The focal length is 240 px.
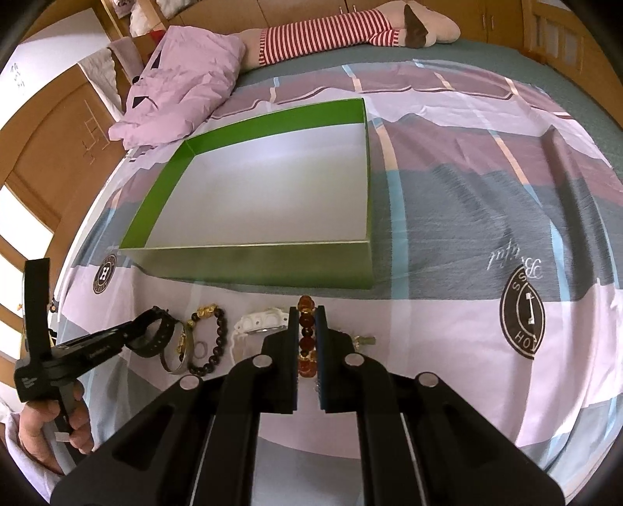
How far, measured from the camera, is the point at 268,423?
15.9cm

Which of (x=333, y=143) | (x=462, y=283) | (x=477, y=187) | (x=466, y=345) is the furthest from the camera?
(x=333, y=143)

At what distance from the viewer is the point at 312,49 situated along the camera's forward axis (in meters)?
0.678

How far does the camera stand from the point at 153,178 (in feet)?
1.463

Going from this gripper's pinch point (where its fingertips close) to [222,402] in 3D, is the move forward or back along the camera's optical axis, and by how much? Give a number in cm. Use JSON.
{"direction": "back", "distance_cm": 7.1}

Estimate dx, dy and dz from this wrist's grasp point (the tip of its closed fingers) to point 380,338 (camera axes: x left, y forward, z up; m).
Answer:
(-0.056, 0.045, -0.031)

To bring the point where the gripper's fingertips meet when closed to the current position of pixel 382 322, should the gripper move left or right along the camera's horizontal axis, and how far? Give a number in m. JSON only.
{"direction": "right", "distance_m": 0.059}

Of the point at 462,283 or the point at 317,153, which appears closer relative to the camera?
the point at 462,283

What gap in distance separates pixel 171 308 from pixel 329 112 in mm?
304

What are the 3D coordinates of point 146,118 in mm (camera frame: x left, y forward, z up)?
(441, 469, 370)

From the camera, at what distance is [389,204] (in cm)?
23.6

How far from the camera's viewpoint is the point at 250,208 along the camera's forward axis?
0.289m

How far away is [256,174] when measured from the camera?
1.060 feet

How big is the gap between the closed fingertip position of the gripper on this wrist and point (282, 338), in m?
0.035

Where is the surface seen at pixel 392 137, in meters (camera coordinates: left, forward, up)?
(-0.117, 0.289, 0.159)

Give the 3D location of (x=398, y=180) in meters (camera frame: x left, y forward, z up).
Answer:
(-0.102, 0.249, 0.083)

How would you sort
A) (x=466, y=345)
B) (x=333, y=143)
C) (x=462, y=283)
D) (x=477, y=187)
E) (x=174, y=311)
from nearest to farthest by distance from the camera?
(x=466, y=345)
(x=462, y=283)
(x=477, y=187)
(x=174, y=311)
(x=333, y=143)

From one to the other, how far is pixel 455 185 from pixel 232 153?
0.310 meters

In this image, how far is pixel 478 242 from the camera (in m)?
0.187

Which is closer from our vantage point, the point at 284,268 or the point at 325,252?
the point at 325,252

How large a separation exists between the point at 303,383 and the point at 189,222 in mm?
262

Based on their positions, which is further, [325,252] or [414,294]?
[414,294]

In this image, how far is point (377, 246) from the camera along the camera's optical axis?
21.7 cm

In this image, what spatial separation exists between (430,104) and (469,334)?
0.375 metres

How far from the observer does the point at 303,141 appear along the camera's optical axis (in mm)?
303

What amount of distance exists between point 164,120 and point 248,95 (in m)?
0.238

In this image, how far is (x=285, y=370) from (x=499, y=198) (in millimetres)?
263
